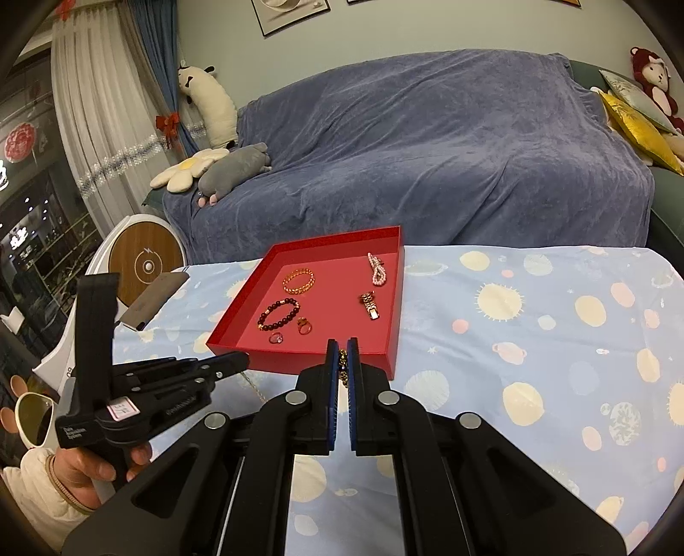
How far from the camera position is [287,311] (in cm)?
39.6

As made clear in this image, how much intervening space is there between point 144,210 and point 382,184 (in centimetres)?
144.4

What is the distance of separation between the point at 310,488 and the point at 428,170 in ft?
2.720

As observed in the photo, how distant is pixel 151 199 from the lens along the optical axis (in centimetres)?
117.5

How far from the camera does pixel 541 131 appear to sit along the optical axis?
27.87 inches

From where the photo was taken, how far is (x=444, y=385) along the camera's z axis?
0.236 m

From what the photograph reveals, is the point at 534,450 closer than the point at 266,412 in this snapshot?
No

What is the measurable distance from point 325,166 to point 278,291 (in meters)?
0.830

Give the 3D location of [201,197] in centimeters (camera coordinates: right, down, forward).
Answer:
(-74.1, -42.1, 120.5)

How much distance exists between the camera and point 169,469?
44mm

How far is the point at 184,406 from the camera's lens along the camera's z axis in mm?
123

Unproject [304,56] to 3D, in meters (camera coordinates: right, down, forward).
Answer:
(-0.239, -1.386, 1.202)

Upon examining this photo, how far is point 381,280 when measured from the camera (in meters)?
0.378

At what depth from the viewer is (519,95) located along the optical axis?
78.1cm

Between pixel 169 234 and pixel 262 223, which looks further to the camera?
pixel 169 234

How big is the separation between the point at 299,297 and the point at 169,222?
3.932ft

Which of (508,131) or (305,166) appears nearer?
(508,131)

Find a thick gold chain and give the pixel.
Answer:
[343,364]
